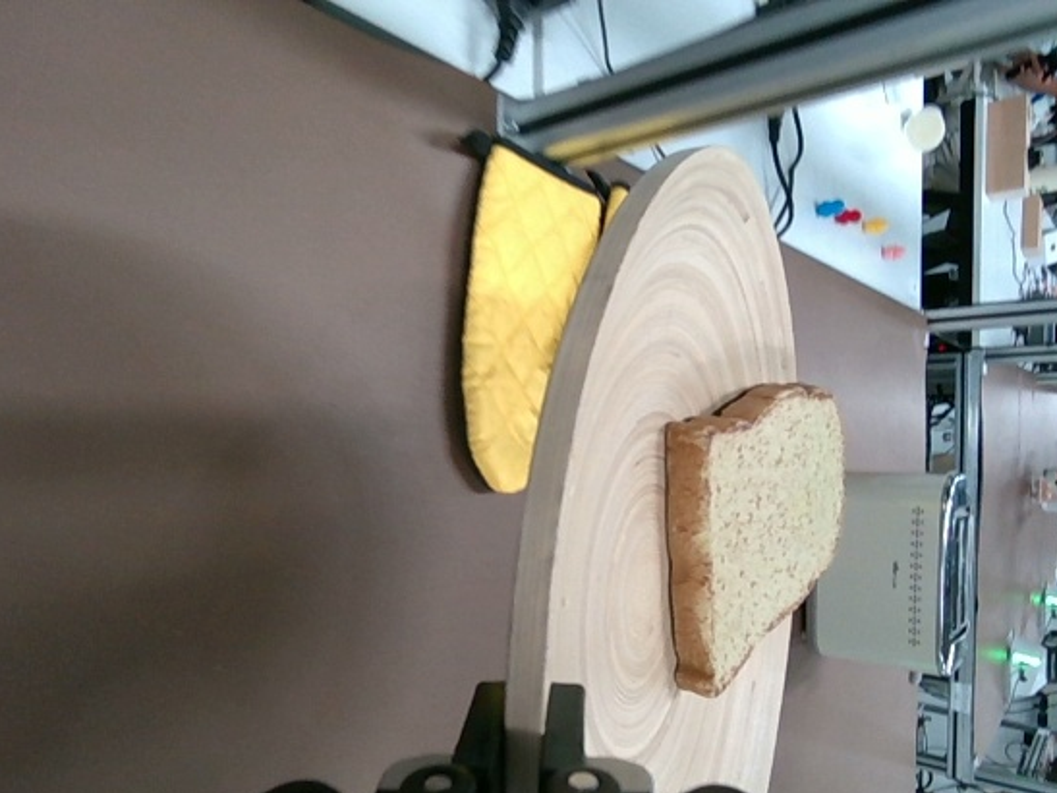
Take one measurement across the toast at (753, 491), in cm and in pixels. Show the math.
Actual span ≈ 10.6 cm
Edge pixels: (753, 387), (753, 646)
Span in pixels = 646 - 387 = 259 px
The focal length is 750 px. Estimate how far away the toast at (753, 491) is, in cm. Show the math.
Depth = focal length · actual span / span in pixels = 750 · 10.6 / 259 = 30.7 cm
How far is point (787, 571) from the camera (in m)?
0.328
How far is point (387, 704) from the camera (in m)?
0.453
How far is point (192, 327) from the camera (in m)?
0.355
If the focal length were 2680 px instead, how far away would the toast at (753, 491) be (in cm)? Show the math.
Depth = focal length · actual span / span in pixels = 2680 · 10.6 / 259 = 109.7 cm
